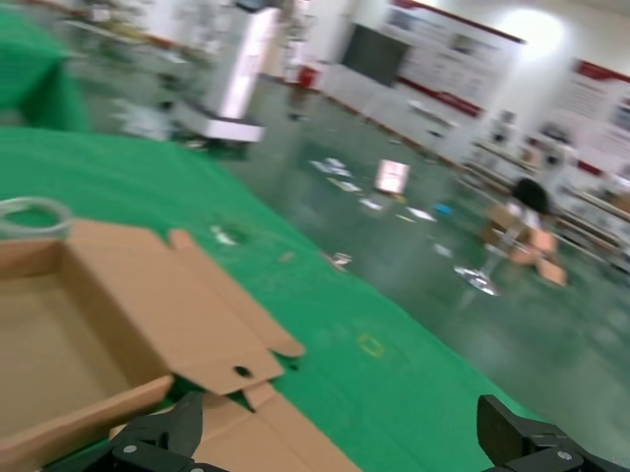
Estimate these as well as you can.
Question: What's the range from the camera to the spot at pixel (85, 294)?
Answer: 1.5 ft

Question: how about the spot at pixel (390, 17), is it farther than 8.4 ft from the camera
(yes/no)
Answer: Yes

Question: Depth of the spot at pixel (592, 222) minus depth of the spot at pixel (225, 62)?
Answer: 3.6 ft

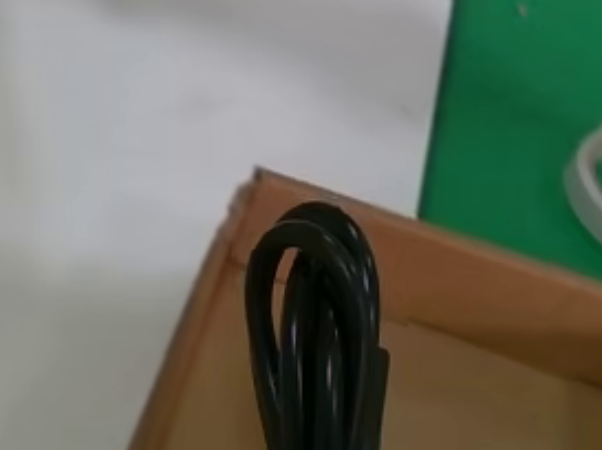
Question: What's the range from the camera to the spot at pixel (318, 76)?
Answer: 1.4 ft

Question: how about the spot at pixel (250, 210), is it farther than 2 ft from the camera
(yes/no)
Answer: No

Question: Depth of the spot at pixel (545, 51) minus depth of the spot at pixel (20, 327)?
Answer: 0.6 ft

